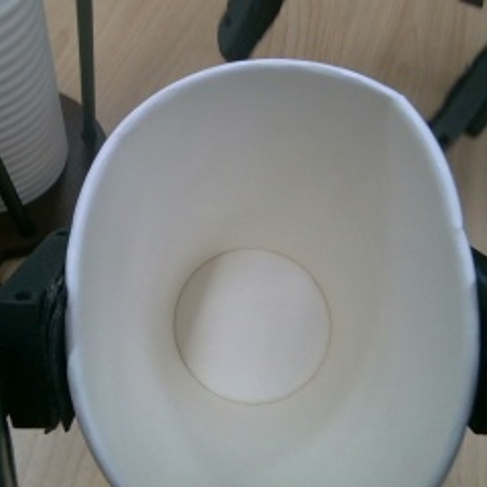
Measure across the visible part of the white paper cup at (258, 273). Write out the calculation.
True size ≈ 6.7 cm
Opposite edges: (67, 273), (473, 273)
Size in pixels = 473 − 67 = 406 px
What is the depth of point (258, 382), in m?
0.143
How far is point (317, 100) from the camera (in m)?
0.087
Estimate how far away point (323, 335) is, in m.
0.140
